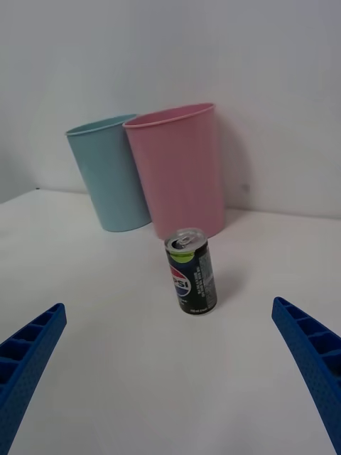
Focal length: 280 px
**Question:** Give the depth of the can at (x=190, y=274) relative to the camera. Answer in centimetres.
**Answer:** 32.9 centimetres

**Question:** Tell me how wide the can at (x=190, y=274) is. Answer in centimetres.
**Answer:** 4.9 centimetres

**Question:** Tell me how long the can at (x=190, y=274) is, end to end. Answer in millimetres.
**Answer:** 112 millimetres

